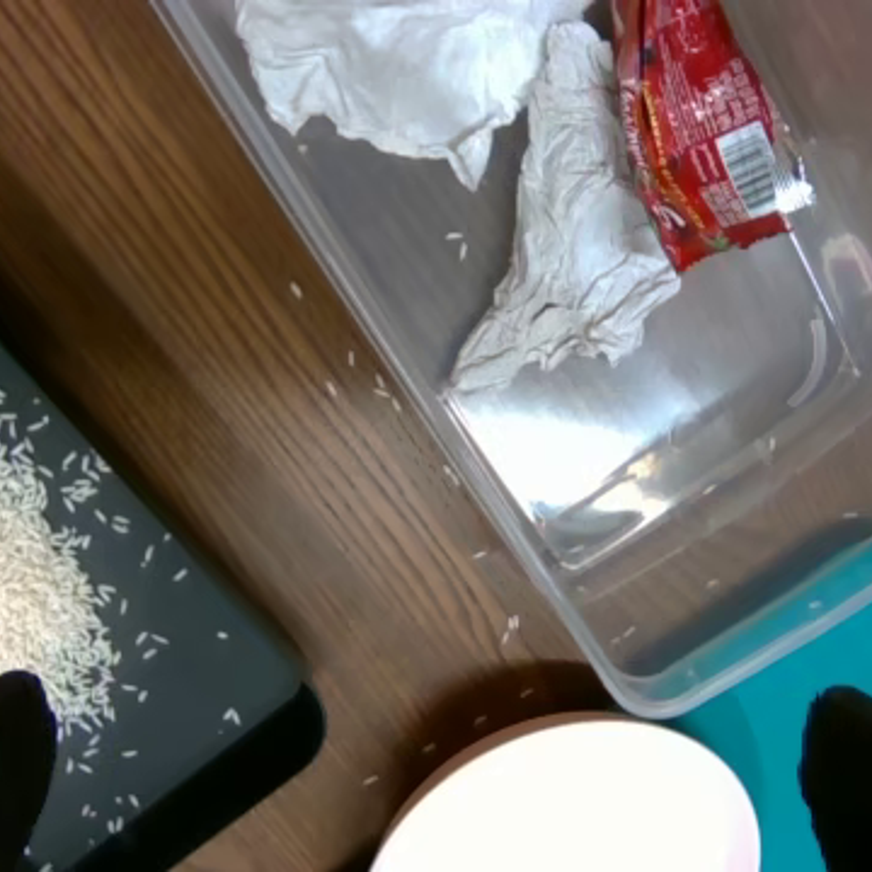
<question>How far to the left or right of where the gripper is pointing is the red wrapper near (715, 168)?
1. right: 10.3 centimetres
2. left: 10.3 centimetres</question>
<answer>1</answer>
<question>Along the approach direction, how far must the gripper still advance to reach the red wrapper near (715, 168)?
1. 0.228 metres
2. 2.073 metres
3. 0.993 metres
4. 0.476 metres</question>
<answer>1</answer>
